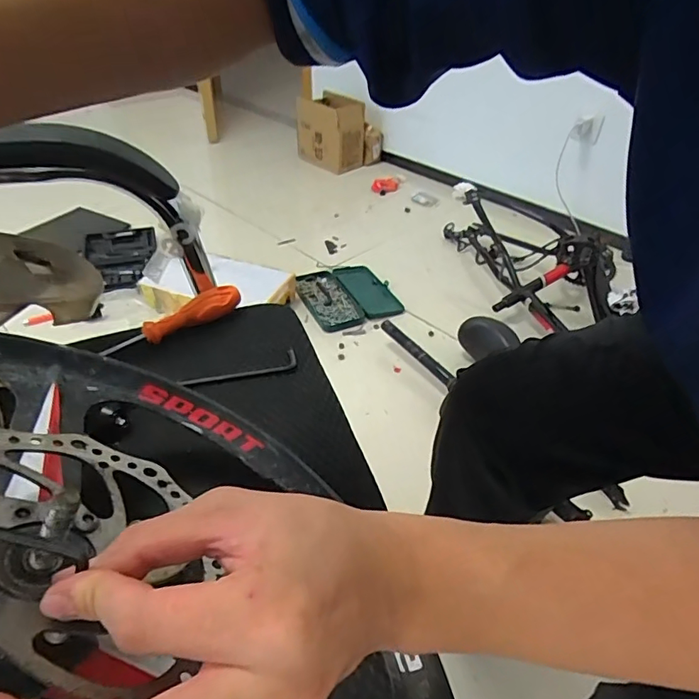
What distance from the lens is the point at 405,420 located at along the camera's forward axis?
1.116 metres

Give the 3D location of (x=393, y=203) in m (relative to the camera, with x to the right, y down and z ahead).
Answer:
(0.165, -0.544, 1.853)

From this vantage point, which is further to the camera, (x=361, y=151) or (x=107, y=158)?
(x=361, y=151)

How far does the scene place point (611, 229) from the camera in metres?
1.626

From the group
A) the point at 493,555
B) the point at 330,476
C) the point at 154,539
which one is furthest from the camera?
the point at 330,476

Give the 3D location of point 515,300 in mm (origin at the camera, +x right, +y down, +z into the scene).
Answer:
(433, -129, 1297)

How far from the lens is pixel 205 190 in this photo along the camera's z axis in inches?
66.66

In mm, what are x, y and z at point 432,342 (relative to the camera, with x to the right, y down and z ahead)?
(209, -18, 1261)

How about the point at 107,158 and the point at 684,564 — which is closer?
the point at 684,564

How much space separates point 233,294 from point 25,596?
38.9 centimetres

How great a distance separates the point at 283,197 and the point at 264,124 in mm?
437

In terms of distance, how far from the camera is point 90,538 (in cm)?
20.7

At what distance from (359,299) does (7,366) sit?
42.85 inches

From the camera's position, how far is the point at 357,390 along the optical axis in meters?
1.137

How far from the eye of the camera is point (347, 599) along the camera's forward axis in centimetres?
16.6

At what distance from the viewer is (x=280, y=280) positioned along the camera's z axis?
1413 mm

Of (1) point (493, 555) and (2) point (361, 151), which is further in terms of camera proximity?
(2) point (361, 151)

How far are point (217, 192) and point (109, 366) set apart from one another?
148.6 centimetres

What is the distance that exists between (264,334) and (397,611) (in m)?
0.372

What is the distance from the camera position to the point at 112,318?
1.263m

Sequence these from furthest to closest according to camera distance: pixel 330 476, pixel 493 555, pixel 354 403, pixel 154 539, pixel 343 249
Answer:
pixel 343 249 → pixel 354 403 → pixel 330 476 → pixel 493 555 → pixel 154 539

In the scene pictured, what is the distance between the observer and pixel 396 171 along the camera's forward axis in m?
2.077

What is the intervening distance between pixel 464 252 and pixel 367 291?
396 millimetres
